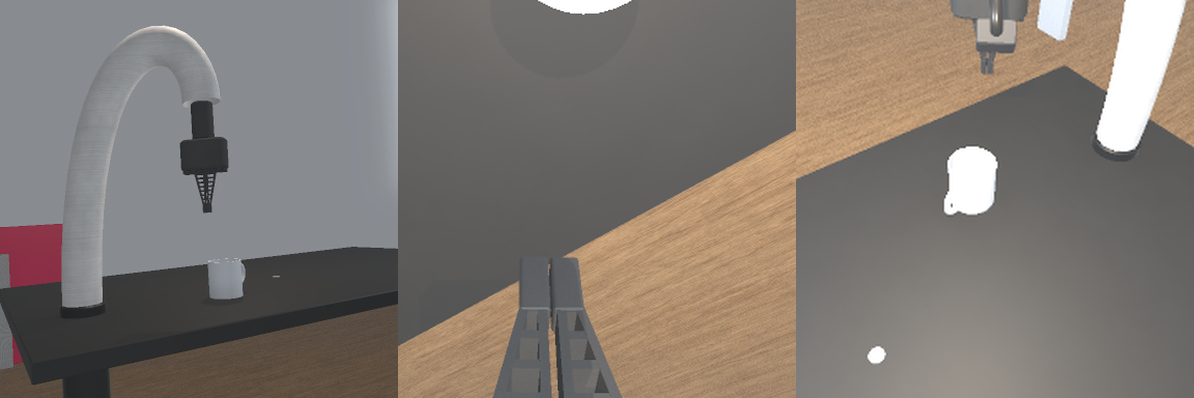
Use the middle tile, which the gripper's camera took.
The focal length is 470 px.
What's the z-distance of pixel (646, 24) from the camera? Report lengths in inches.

About 11.2 inches

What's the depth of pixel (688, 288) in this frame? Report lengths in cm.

About 179.8 centimeters

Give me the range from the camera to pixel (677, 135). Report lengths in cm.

About 33.5 centimeters

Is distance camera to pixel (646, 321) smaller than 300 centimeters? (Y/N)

Y

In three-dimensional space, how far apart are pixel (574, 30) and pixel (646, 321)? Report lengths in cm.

About 172.8 centimeters

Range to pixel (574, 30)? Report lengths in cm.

About 28.1 centimeters

